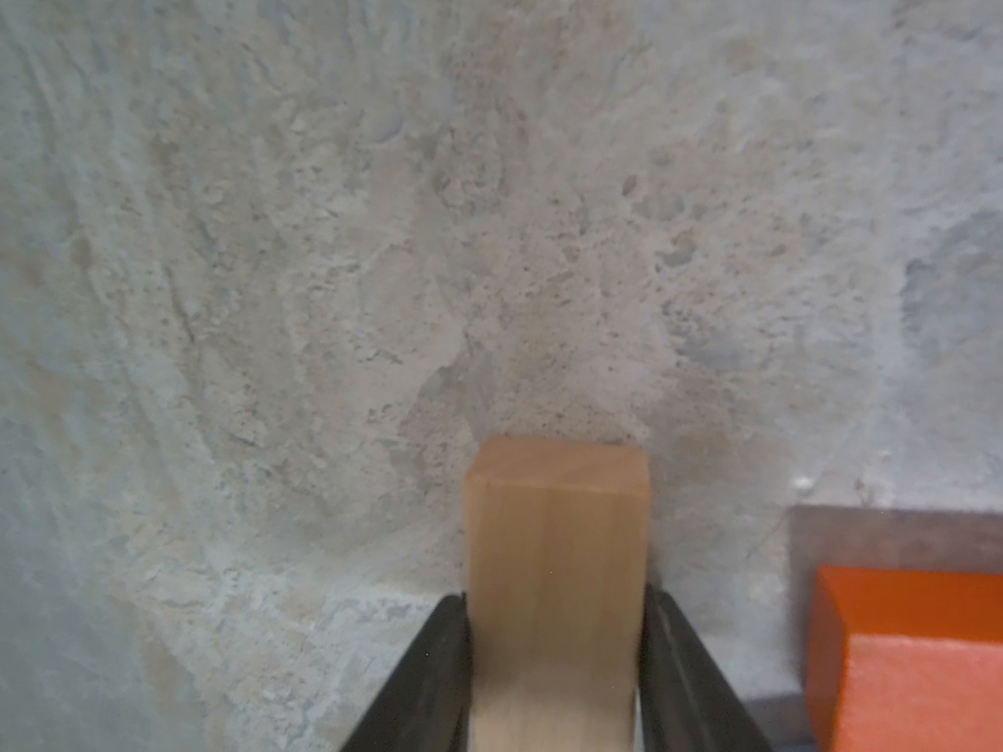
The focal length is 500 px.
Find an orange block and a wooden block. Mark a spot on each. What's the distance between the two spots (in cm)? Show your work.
Orange block: at (949, 663), depth ≈ 7.6 cm
Wooden block: at (557, 499), depth ≈ 7.5 cm
Gap across the image ≈ 6.5 cm
Depth gap = 7.6 - 7.5 = 0.1 cm
Straight-line distance = √(gap across the image² + depth gap²) = √(6.5² + 0.1²) = 6.5 cm
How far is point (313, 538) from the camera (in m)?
0.10
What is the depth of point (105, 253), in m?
0.09
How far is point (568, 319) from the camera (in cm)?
8.3
